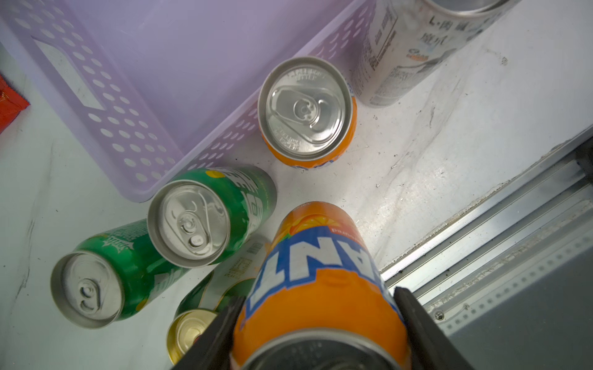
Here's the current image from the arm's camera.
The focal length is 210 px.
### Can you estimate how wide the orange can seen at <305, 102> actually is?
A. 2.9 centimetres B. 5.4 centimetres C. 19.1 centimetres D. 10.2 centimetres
B.

